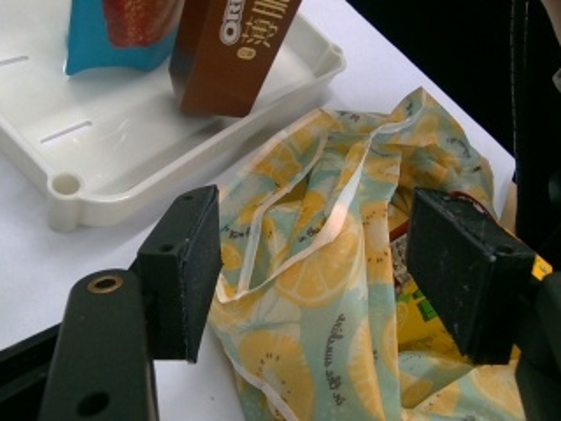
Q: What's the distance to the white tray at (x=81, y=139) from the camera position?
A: About 24.5 centimetres.
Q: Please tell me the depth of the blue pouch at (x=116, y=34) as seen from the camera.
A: About 25.8 centimetres.
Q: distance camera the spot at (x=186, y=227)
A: About 8.2 centimetres.
